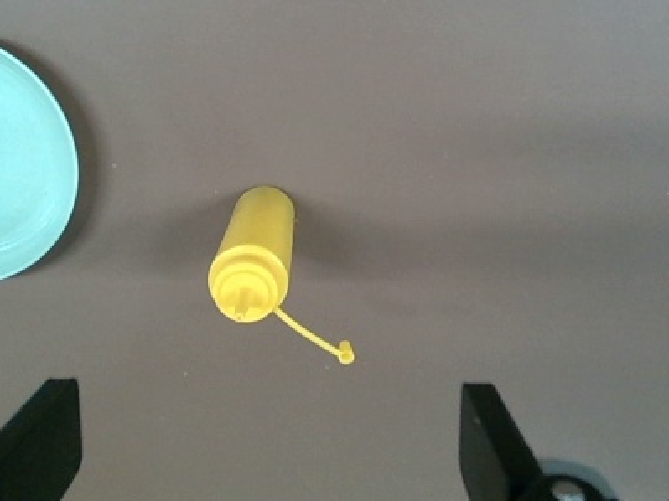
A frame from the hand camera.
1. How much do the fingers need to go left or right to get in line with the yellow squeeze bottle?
2.6 cm left.
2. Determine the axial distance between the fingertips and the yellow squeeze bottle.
Looks like 20.2 cm.
